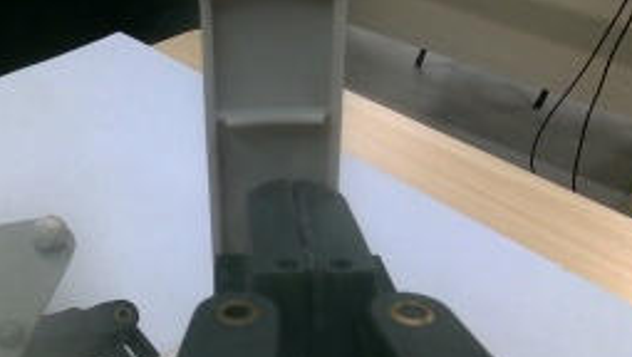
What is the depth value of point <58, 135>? 35.1 centimetres
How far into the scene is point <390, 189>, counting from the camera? 34.3 centimetres
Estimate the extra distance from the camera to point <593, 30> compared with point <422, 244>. 94.9 centimetres
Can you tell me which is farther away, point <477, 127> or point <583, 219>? point <477, 127>
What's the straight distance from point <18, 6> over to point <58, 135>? 46.0 centimetres
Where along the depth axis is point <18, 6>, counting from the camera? 69.2 centimetres
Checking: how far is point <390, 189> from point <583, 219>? 13.4 centimetres
